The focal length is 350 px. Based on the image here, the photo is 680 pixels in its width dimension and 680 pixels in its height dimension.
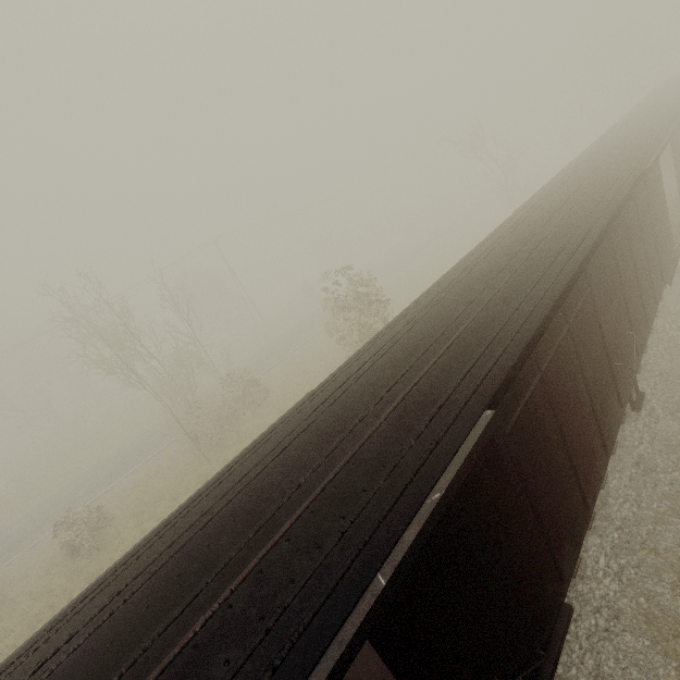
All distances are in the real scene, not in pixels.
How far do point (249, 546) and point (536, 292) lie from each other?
18.2ft

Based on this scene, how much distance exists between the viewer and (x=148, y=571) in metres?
3.88

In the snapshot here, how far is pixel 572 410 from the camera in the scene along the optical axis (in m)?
5.67

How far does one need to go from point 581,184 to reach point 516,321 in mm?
7781

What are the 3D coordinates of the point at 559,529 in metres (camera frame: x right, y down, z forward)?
(3.25, 2.79, 5.15)

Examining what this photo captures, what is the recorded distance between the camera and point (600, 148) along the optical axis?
14.0 m

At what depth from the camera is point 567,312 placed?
221 inches

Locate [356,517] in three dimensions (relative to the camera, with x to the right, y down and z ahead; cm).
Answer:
(16, 168, 332)

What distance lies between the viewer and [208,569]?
135 inches

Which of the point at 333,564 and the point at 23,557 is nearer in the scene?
the point at 333,564

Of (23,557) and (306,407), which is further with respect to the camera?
(23,557)

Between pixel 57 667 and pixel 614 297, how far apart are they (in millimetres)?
10159

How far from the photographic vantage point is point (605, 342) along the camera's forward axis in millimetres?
6734

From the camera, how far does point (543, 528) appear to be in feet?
15.5

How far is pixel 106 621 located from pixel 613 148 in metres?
18.3

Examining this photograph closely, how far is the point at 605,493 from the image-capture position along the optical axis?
23.9 ft

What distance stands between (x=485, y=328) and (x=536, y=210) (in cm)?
662

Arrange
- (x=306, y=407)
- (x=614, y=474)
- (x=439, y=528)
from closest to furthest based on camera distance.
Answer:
(x=439, y=528) < (x=306, y=407) < (x=614, y=474)

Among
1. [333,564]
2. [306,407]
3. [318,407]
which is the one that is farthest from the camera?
[306,407]

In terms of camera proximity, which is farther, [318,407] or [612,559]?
[612,559]

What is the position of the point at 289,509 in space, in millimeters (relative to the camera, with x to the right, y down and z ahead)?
(-524, 1784, 3682)
